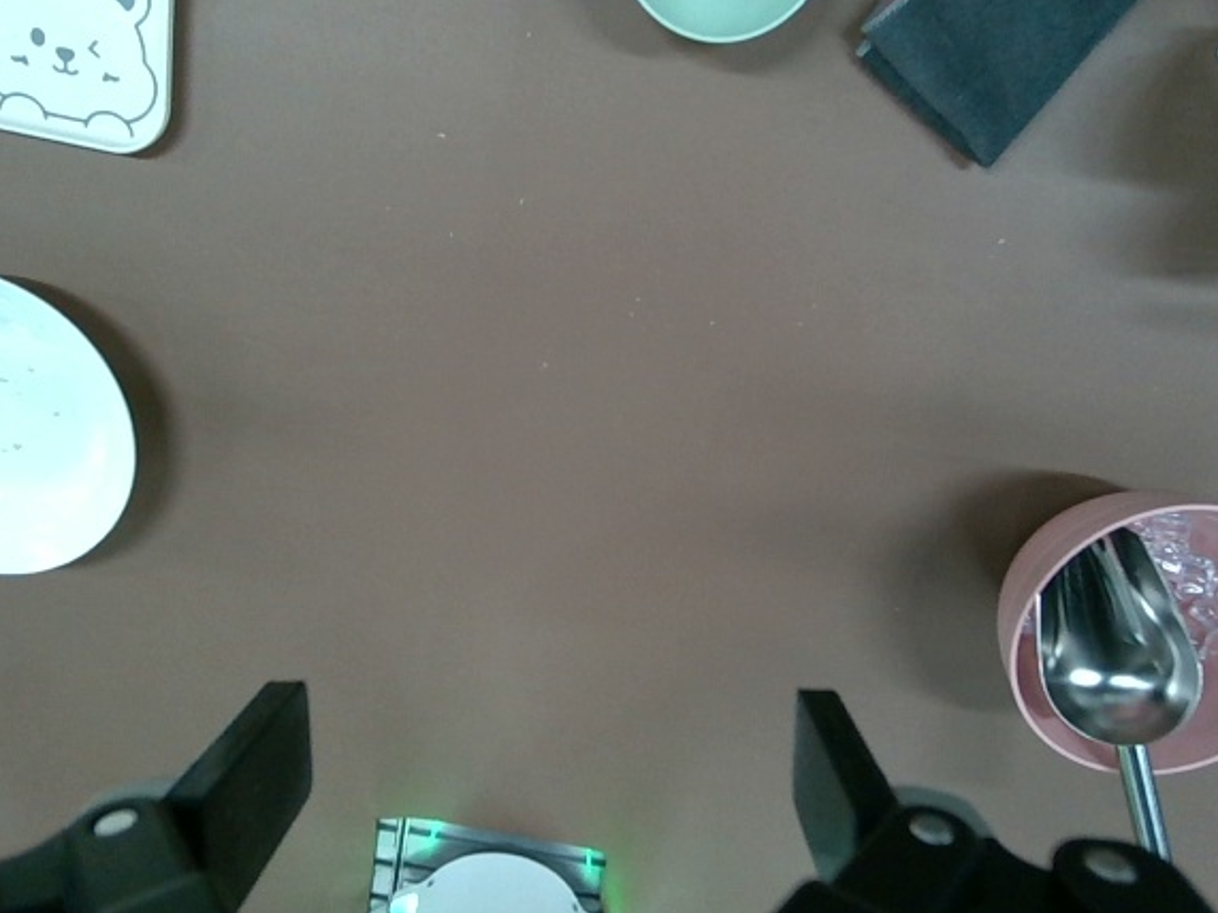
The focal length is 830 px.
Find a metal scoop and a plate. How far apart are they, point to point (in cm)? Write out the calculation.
Metal scoop: pixel (1116, 653), depth ≈ 55.3 cm
Plate: pixel (26, 412), depth ≈ 58.9 cm
Difference across the image ≈ 78.0 cm
Depth difference = 58.9 - 55.3 = 3.6 cm
Distance = √(difference across the image² + depth difference²) = √(78.0² + 3.6²) = 78.1 cm
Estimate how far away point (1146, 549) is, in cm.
55.0
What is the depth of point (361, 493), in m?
0.61
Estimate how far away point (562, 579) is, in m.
0.63
